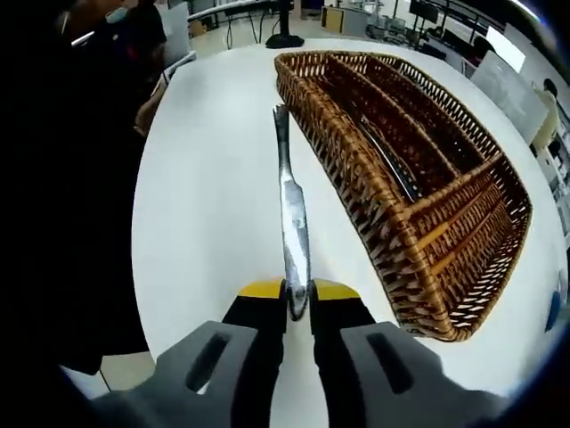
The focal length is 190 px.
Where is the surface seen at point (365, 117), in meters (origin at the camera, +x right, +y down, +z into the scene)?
(0.086, -0.098, 0.201)

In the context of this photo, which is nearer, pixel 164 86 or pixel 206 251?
pixel 206 251

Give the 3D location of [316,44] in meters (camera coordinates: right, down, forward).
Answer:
(0.062, -0.433, 0.394)

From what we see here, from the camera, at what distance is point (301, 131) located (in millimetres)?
194

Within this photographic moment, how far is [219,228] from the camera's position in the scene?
140mm

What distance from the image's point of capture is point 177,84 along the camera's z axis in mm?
290

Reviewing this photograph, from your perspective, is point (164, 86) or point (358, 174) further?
point (164, 86)

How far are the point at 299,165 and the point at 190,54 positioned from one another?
955 mm

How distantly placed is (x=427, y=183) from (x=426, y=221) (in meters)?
0.037

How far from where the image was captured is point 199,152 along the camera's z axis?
0.182m

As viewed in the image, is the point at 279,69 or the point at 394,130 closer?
the point at 394,130

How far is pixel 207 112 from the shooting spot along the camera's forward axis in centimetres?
21.8

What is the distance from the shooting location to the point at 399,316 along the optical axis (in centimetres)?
10.1

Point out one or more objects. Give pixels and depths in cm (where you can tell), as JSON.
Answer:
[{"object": "slim dark utensil", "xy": [389, 162], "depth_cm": 16.5}, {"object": "wicker cutlery tray", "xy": [419, 169], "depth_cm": 15.1}, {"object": "table knife", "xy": [290, 209]}]

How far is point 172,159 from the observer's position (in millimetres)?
179

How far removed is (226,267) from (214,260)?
11 millimetres

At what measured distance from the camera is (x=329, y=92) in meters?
0.230

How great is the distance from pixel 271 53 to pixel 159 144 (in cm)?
33.2
